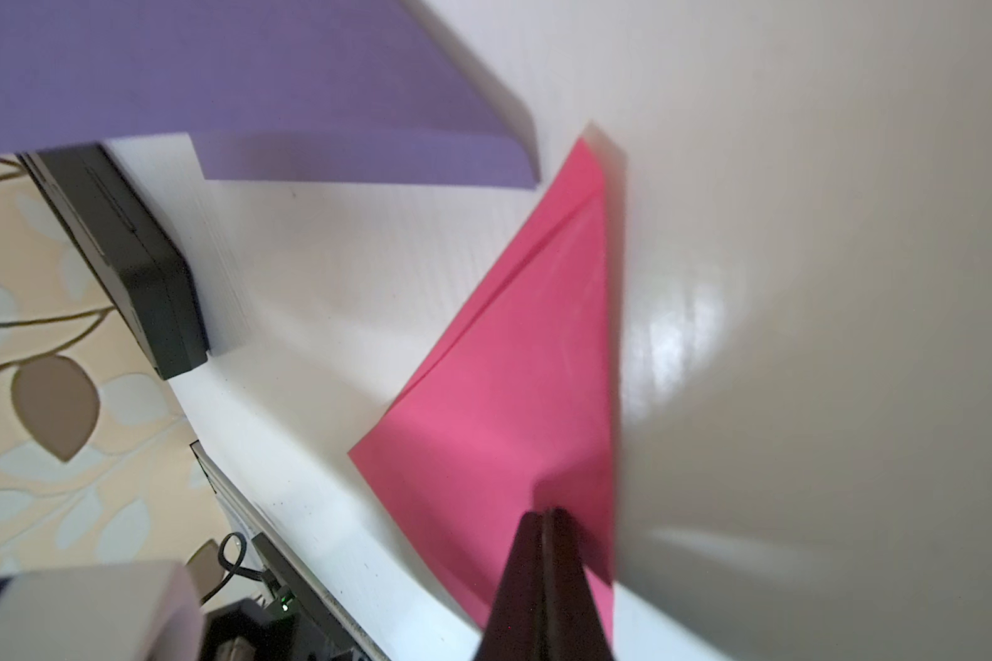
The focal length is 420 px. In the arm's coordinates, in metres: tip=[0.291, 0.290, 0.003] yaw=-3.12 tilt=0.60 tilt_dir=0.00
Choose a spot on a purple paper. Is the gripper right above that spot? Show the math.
Purple paper: at (236, 36)
Where the gripper would land: (544, 535)
Error right in the image ≈ -0.042 m
Error up in the image ≈ 0.092 m
Image right, in the arm's axes = (cos(yaw), sin(yaw)) = (cos(-3.12), sin(-3.12)) = (-1.000, -0.022)
Image up, in the arm's axes = (-sin(yaw), cos(yaw)) = (0.022, -1.000)
Move = error right * image right + error up * image up = -0.042 * (-1.000, -0.022) + 0.092 * (0.022, -1.000) = (0.044, -0.091) m
Goal = tip + move = (0.291, 0.290) + (0.044, -0.091) = (0.335, 0.199) m
Length of the move = sqrt(0.044^2 + (-0.091)^2) = 0.101 m
Lined up (within 0.02 m)? 0.101 >= 0.02, so no
